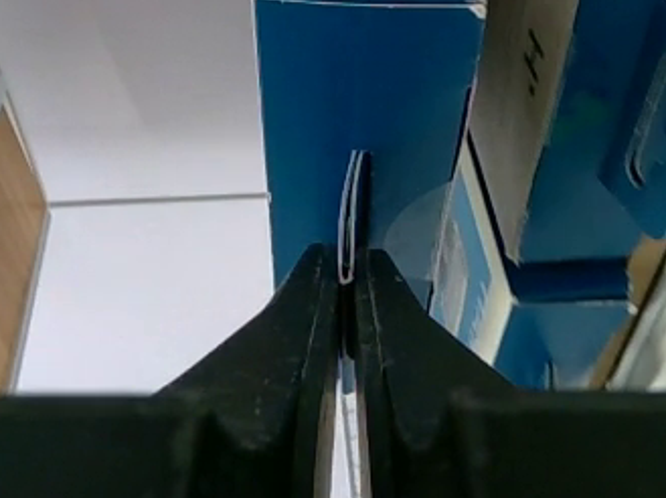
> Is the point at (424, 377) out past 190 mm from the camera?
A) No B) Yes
A
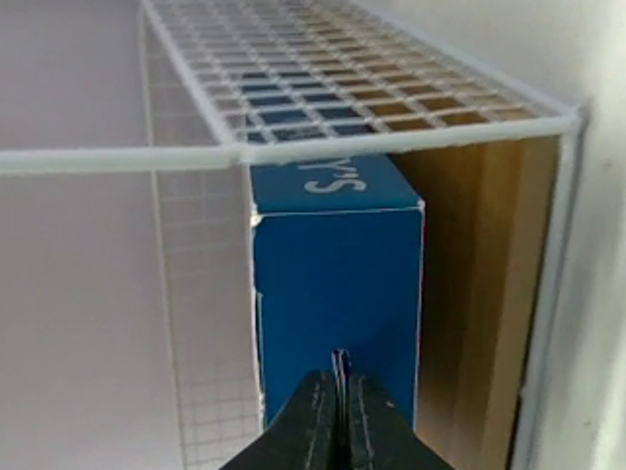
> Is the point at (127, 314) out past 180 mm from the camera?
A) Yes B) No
A
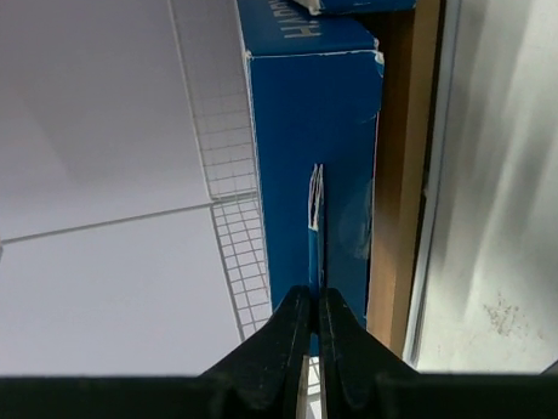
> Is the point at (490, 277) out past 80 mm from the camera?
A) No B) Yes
B
